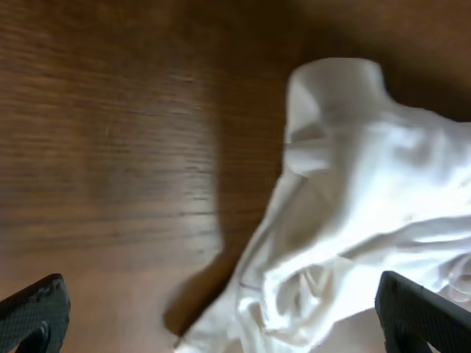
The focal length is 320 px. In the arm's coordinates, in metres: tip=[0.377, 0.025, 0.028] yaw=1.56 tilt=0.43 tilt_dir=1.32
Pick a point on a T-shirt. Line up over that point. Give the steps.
T-shirt: at (381, 196)
Where the gripper would land: (182, 213)
Offset right in the picture ≈ 0.052 m
Offset up in the picture ≈ 0.023 m
Picture right, in the arm's axes = (cos(yaw), sin(yaw)) = (cos(1.56), sin(1.56)) = (0.011, 1.000)
Picture up, in the arm's axes = (-sin(yaw), cos(yaw)) = (-1.000, 0.011)
Move = offset right × picture right + offset up × picture up = 0.052 × (0.011, 1.000) + 0.023 × (-1.000, 0.011) = (-0.022, 0.052) m
New position = tip + move = (0.377, 0.025) + (-0.022, 0.052) = (0.355, 0.077) m
Distance to move = √((-0.022)² + 0.052²) = 0.056 m
Lined up before the move (within 0.02 m)? 0.056 ≥ 0.02, so no
